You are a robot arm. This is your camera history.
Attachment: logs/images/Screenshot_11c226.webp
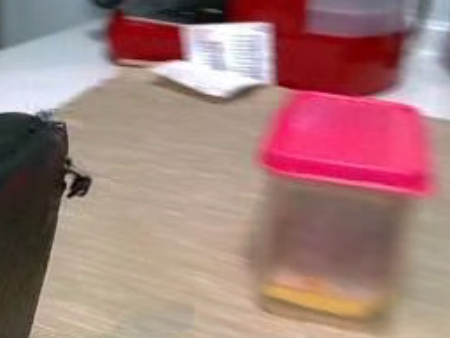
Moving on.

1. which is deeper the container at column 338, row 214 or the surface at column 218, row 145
the surface at column 218, row 145
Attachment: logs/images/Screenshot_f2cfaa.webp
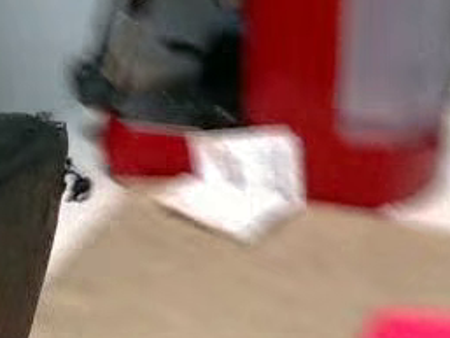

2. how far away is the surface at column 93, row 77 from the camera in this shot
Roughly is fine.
57 cm
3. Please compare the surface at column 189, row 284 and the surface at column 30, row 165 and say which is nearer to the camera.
the surface at column 30, row 165
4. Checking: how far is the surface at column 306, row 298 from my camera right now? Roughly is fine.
39 cm
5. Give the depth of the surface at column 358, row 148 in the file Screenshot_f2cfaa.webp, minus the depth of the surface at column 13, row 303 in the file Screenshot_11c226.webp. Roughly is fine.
40 cm
